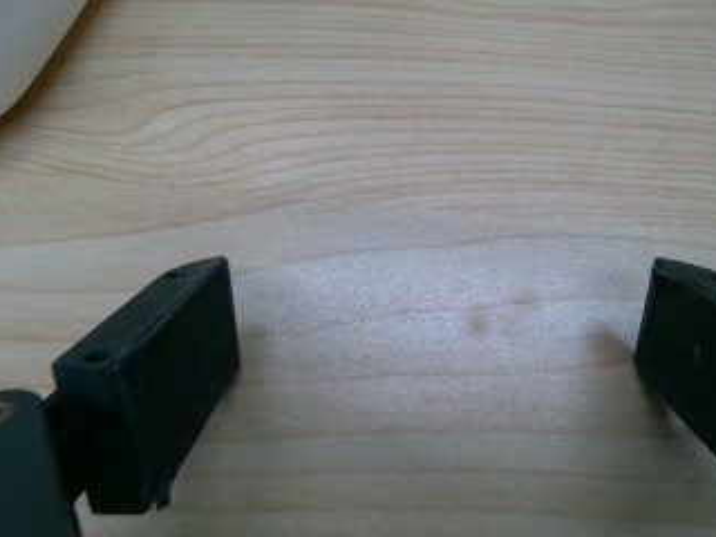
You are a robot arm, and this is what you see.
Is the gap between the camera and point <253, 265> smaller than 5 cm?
no
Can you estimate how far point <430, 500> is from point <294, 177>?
About 78 mm.
